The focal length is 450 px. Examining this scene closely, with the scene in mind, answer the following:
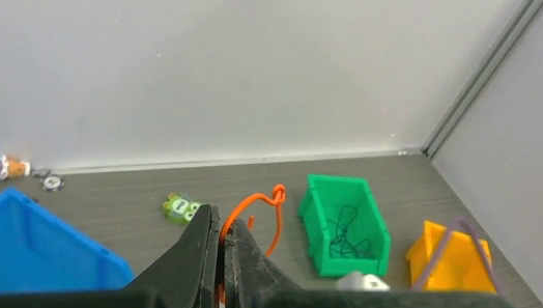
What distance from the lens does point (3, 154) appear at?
72.1 cm

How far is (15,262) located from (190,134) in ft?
1.224

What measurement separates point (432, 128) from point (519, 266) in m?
0.359

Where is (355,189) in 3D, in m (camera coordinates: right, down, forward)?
(0.156, 0.067, 0.857)

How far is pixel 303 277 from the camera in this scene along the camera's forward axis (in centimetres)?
76.0

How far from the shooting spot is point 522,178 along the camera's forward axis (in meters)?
0.958

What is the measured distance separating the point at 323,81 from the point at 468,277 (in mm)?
445

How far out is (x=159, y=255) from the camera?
70.9 centimetres

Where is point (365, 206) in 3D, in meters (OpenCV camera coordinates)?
(0.170, 0.098, 0.840)

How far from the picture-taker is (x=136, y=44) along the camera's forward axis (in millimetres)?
678

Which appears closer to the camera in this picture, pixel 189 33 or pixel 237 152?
pixel 189 33

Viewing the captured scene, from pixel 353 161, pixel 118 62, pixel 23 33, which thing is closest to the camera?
pixel 23 33

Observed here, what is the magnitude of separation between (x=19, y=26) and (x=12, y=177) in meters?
0.278

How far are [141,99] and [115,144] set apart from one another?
0.355 ft

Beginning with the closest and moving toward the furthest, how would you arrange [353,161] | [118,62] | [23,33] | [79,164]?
[23,33] < [118,62] < [79,164] < [353,161]

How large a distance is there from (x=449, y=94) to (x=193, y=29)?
2.073 ft

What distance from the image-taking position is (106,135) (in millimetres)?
777

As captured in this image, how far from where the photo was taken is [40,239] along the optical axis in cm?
60.9

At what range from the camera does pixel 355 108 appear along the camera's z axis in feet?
3.179

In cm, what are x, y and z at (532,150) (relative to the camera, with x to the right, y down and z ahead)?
(51.7, -0.5, 94.0)

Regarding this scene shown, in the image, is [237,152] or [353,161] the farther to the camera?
[353,161]

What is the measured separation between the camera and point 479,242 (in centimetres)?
82.7

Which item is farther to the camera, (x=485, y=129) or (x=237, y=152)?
(x=485, y=129)
